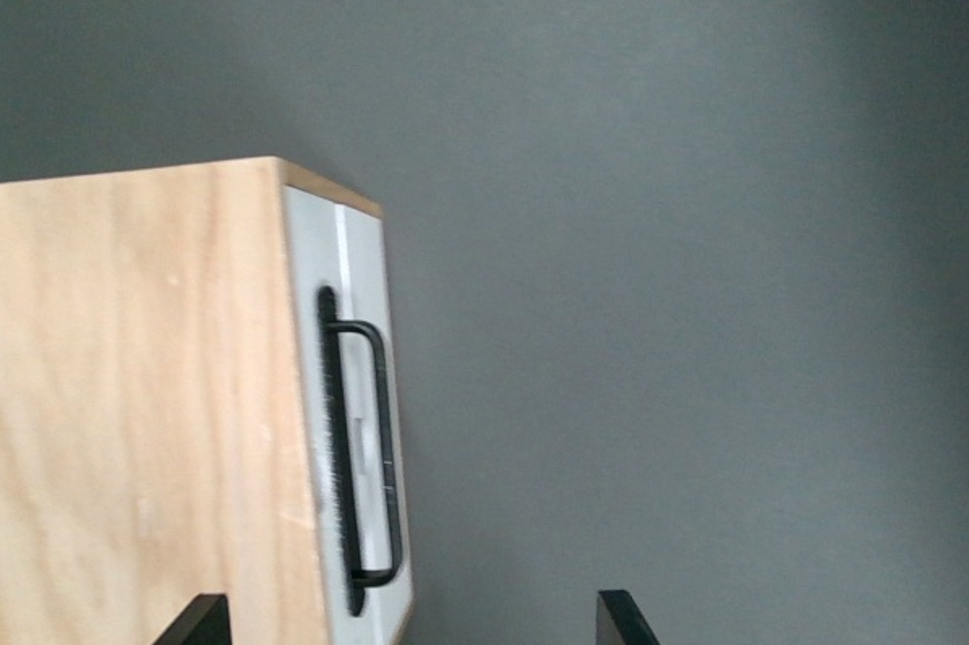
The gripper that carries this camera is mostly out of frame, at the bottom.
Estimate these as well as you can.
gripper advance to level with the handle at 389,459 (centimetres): 22.0
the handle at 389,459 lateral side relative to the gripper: left
